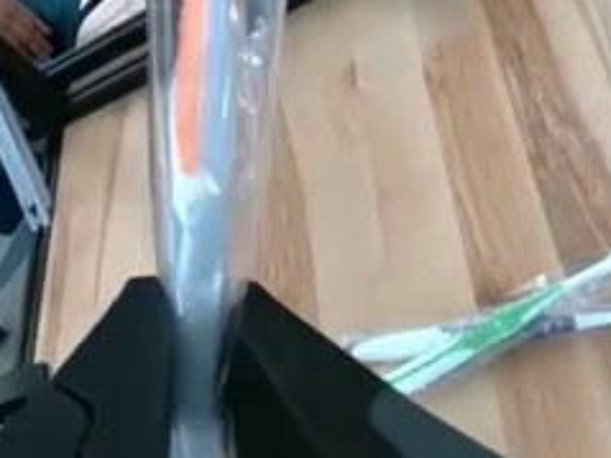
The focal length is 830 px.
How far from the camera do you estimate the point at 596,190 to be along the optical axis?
1.493ft

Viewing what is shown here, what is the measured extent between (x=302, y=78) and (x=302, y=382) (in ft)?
1.76

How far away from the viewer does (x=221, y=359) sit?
9.4 cm

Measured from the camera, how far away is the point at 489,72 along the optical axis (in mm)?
524

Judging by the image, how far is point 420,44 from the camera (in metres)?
0.56

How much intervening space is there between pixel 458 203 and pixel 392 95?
0.10 m

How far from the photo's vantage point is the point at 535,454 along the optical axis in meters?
0.41

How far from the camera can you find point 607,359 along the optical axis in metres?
0.41

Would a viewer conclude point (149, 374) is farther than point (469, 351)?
No

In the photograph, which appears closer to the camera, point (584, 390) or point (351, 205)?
point (584, 390)

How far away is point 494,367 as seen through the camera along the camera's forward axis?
0.43 m

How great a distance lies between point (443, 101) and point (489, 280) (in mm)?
125

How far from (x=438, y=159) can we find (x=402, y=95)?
59 millimetres

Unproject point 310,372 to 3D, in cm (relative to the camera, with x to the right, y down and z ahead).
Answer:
(0.0, 1.3, 8.1)

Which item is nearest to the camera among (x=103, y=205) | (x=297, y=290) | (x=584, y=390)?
(x=584, y=390)

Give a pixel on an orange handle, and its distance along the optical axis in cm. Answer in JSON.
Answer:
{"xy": [190, 90], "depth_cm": 9.5}

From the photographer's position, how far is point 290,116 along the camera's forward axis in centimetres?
58.9

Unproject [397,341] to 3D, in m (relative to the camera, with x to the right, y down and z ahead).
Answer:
(0.045, 0.058, 0.461)
